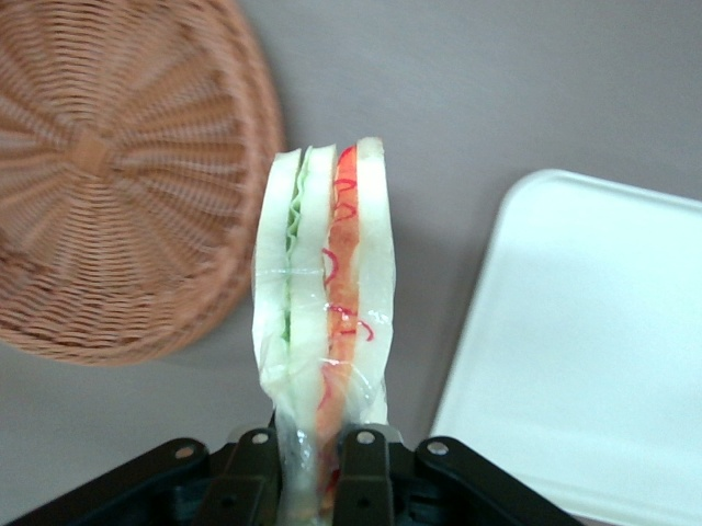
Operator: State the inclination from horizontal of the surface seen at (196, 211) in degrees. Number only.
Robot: 1
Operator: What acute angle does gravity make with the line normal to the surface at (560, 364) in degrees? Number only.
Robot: 0
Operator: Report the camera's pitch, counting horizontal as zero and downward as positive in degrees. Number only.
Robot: 75
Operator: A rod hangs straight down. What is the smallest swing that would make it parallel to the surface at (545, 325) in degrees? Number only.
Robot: 90
